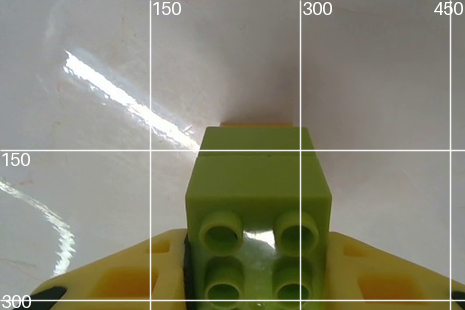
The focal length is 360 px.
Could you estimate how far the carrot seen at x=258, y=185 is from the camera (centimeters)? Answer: 8.2
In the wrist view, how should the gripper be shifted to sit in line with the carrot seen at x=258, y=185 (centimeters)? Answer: 0.0 to the right and 2.3 up
